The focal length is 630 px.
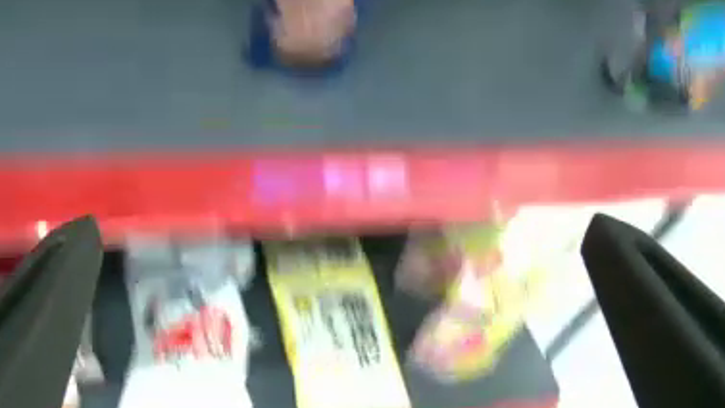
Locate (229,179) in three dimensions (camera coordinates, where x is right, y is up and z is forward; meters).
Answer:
(-0.067, 0.012, 0.314)

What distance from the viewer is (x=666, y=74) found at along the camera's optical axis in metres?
0.434

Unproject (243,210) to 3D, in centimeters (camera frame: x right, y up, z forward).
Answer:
(-6.2, -0.4, 32.4)

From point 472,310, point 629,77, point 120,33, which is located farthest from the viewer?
point 472,310

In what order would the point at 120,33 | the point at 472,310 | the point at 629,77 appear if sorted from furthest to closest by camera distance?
the point at 472,310
the point at 629,77
the point at 120,33

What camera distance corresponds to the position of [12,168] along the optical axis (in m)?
0.271

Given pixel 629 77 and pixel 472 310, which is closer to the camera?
pixel 629 77

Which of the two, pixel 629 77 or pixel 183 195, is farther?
pixel 629 77

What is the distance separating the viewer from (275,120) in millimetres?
335

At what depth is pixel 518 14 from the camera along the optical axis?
504mm

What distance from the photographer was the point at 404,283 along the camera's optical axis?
87.3 centimetres

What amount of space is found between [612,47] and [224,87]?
274mm

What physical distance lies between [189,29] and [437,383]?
0.560 m

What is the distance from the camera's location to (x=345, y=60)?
14.28 inches

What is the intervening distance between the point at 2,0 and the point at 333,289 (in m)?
0.539

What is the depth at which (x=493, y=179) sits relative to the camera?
1.259ft

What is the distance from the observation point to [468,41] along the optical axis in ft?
1.491

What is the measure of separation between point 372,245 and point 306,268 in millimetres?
124

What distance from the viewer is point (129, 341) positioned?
69.3 cm

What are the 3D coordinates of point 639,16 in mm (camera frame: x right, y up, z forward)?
(176, 120, 440)

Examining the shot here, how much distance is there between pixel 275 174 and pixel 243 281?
433 millimetres

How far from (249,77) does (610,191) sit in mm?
245

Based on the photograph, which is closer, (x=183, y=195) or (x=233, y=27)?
(x=183, y=195)
